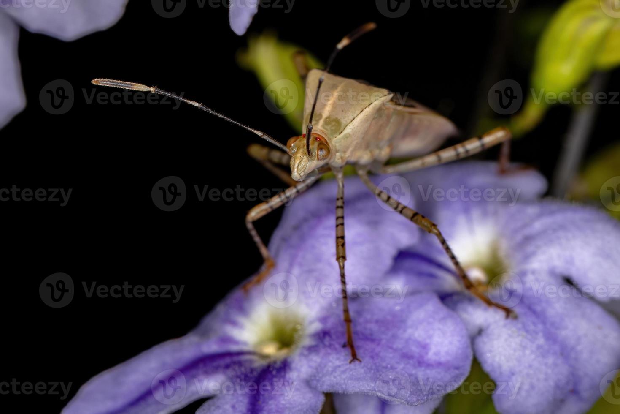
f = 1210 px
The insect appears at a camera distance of 1.9 in.
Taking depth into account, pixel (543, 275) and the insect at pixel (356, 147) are 0.4 in apart.
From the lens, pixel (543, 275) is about 1.8 in away.
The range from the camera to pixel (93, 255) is 2.1 in.
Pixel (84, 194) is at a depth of 2.1 in.
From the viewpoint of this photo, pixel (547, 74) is 2.1 in away.
